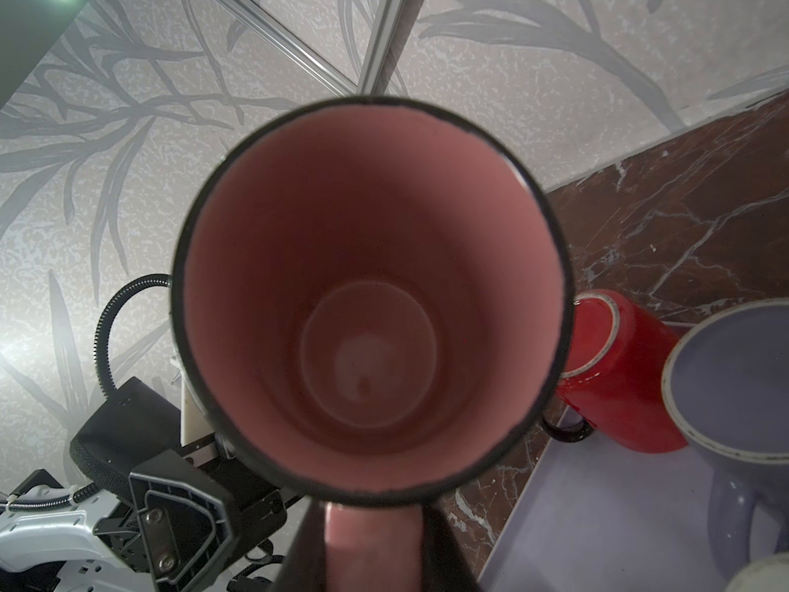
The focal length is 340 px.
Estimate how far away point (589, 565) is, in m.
0.243
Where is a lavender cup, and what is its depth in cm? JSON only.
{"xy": [765, 370], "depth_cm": 14.7}
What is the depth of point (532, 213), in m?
0.060
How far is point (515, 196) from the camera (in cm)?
6.2
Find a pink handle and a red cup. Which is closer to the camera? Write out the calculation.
Pink handle: at (372, 538), depth ≈ 6.5 cm
Red cup: at (610, 385), depth ≈ 22.3 cm
Comparison: 6.5 < 22.3
Closer to the camera: pink handle
